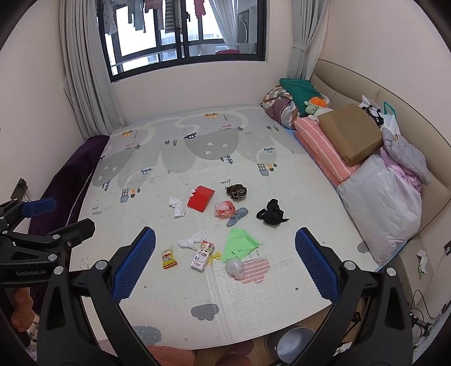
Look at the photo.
Query: Would the red box go between two walls 40 mm apart?
A: Yes
B: No
Result: B
Query: How long is the red box physically?
A: 124 mm
B: 66 mm
Result: A
Query: Do you think the yellow snack packet or the red box is closer to the camera?
A: the red box
B: the yellow snack packet
Result: B
